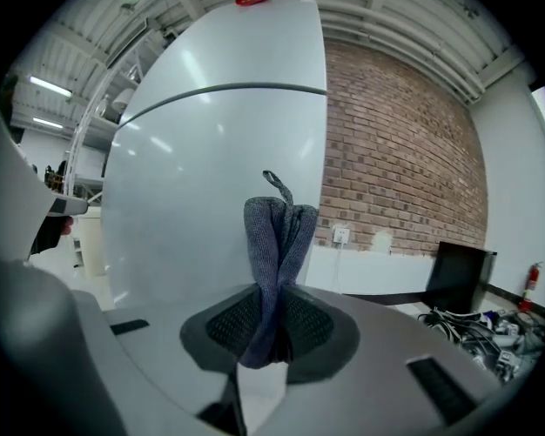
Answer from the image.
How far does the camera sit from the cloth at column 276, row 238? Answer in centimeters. 10.4 cm
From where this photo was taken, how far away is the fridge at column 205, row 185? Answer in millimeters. 156 mm
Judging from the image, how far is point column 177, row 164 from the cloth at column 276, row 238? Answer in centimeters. 17.5 cm
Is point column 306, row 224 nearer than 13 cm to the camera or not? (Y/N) Y
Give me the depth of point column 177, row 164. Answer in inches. 6.2 in
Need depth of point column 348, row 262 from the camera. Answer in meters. 0.694 m
